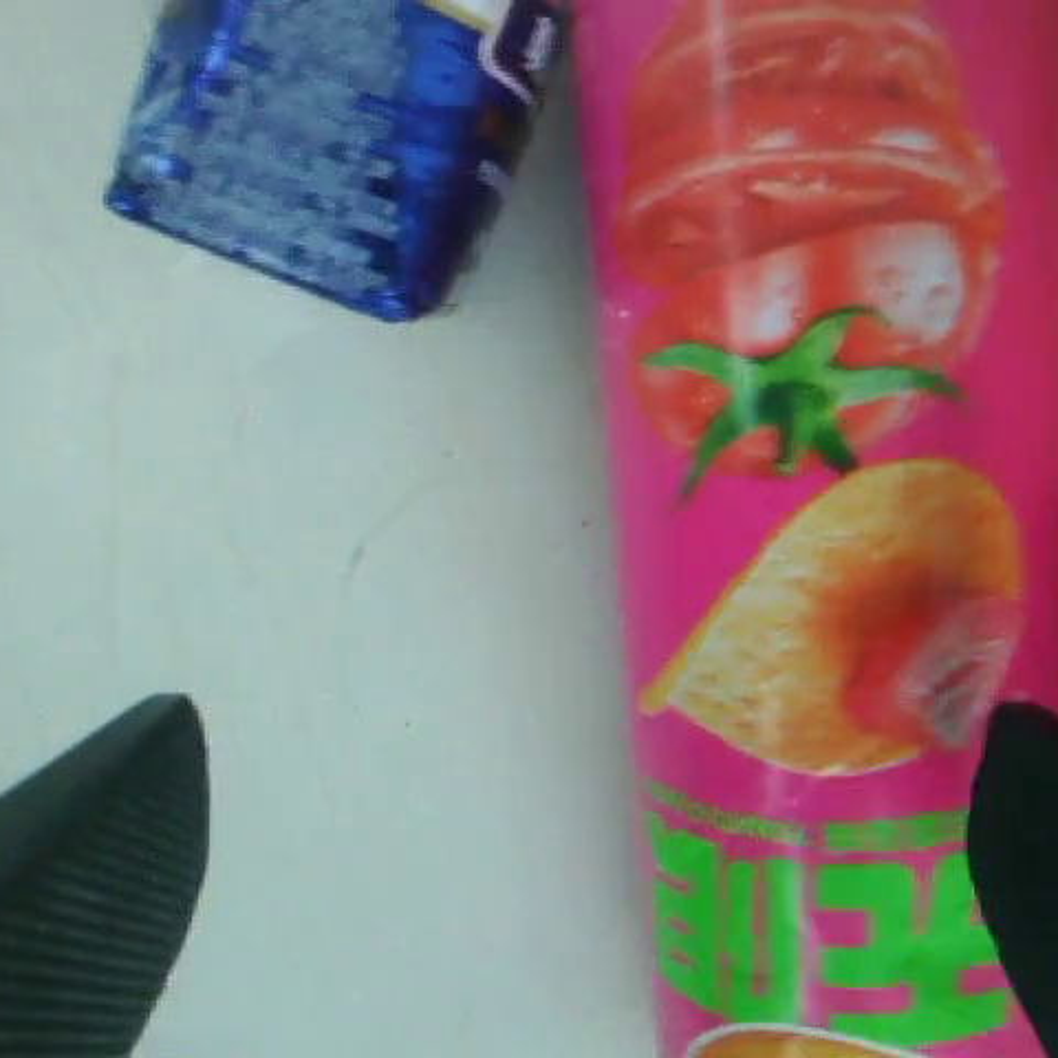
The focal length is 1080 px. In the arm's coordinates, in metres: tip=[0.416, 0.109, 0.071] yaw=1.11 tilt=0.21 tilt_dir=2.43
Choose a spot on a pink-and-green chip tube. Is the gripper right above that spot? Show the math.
Pink-and-green chip tube: at (838, 441)
Spot straight below the gripper: (581, 590)
Offset right in the picture ≈ 0.028 m
Offset up in the picture ≈ 0.036 m
Picture right, in the arm's axes = (cos(yaw), sin(yaw)) = (cos(1.11), sin(1.11)) = (0.445, 0.896)
Picture up, in the arm's axes = (-sin(yaw), cos(yaw)) = (-0.896, 0.445)
Move = offset right × picture right + offset up × picture up = 0.028 × (0.445, 0.896) + 0.036 × (-0.896, 0.445) = (-0.020, 0.041) m
Target = tip + move = (0.416, 0.109) + (-0.020, 0.041) = (0.396, 0.150) m
Length of the move = √((-0.020)² + 0.041²) = 0.046 m
Lined up (within 0.02 m)? 0.046 ≥ 0.02, so no
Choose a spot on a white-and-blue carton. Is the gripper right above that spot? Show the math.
White-and-blue carton: at (333, 133)
Spot straight below the gripper: (581, 590)
Offset right in the picture ≈ -0.035 m
Offset up in the picture ≈ 0.072 m
Picture right, in the arm's axes = (cos(yaw), sin(yaw)) = (cos(1.11), sin(1.11)) = (0.445, 0.896)
Picture up, in the arm's axes = (-sin(yaw), cos(yaw)) = (-0.896, 0.445)
Move = offset right × picture right + offset up × picture up = -0.035 × (0.445, 0.896) + 0.072 × (-0.896, 0.445) = (-0.080, 0.001) m
Target = tip + move = (0.416, 0.109) + (-0.080, 0.001) = (0.336, 0.110) m
Length of the move = √((-0.080)² + 0.001²) = 0.080 m
Lined up (within 0.02 m)? 0.080 ≥ 0.02, so no
